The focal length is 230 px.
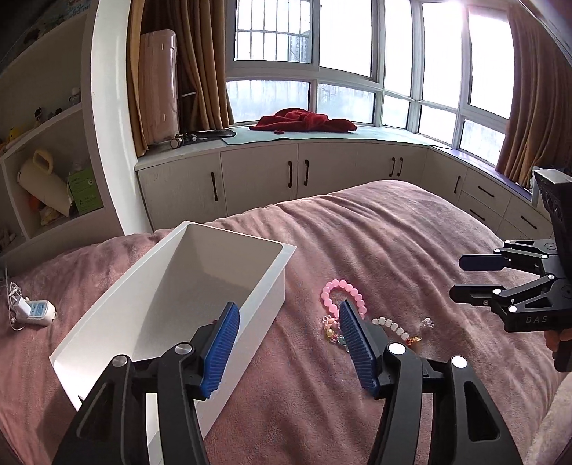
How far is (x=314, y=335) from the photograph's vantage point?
26.3cm

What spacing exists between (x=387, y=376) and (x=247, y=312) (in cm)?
14.6

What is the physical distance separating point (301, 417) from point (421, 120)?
257.8cm

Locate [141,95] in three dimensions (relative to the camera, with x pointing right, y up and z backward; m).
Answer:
(-0.618, 0.605, -0.689)

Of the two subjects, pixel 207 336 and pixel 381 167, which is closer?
pixel 207 336

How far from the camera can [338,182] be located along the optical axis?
3.819ft

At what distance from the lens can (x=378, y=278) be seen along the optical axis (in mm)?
338

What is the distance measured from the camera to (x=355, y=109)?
167.7cm

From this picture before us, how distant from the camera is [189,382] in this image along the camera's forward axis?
0.194 feet

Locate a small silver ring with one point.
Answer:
(426, 322)

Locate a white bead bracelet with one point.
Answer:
[389,324]

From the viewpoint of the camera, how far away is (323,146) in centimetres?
102.3

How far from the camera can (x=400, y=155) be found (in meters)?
1.24

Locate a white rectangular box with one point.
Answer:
(197, 260)

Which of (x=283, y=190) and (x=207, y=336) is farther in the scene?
(x=283, y=190)

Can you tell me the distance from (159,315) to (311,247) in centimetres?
28.3

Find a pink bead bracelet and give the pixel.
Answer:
[343, 295]

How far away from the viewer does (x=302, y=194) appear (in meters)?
1.12

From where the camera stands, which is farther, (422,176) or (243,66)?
(422,176)

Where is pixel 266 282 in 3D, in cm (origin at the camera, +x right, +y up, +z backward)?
(-2.0, -4.9, -21.9)

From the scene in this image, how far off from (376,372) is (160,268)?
296 mm
